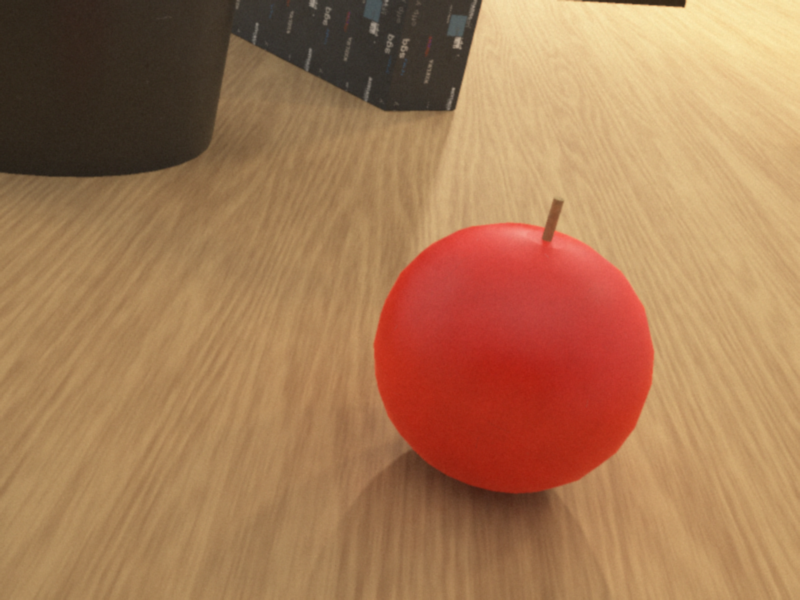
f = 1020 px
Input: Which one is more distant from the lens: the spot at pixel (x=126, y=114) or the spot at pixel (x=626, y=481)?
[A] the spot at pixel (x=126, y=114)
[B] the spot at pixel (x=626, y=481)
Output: [A]
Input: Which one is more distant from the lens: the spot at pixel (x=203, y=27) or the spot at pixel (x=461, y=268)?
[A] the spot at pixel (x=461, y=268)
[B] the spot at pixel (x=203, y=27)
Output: [B]
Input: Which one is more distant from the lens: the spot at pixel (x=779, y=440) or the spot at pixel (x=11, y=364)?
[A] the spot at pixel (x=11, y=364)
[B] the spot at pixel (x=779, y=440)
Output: [B]
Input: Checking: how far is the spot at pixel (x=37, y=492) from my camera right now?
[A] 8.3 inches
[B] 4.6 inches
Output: [A]
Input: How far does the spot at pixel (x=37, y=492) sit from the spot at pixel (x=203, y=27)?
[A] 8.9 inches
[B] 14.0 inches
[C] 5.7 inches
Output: [A]
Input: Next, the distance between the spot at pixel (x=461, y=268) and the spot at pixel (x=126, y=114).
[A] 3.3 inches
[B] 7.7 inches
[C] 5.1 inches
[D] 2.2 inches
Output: [B]
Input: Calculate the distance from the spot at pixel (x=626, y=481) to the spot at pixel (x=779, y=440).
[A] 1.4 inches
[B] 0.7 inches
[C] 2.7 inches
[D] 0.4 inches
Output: [C]
